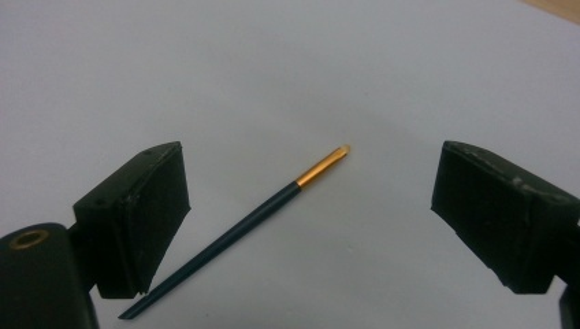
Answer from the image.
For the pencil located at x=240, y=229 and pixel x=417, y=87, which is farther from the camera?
pixel x=417, y=87

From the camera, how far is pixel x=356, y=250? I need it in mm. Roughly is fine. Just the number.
165

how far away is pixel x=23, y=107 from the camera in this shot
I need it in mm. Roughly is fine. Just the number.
175

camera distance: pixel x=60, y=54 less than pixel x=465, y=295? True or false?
false

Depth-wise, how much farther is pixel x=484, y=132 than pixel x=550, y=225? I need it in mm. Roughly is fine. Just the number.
133

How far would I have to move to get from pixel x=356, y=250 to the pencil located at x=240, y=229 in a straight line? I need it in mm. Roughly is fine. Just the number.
65

